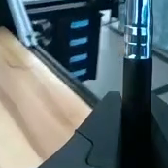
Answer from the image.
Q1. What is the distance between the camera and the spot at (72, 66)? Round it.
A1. 75 centimeters

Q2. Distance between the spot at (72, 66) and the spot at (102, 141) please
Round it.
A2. 68 centimeters

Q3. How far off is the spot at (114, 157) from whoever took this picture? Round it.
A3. 6 centimeters

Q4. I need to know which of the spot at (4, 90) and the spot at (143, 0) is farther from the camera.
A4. The spot at (4, 90)

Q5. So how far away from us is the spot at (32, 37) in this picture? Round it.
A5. 57 centimeters

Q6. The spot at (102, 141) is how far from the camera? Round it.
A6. 7 centimeters

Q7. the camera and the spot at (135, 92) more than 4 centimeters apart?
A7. Yes

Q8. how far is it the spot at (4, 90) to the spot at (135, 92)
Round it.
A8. 38 centimeters

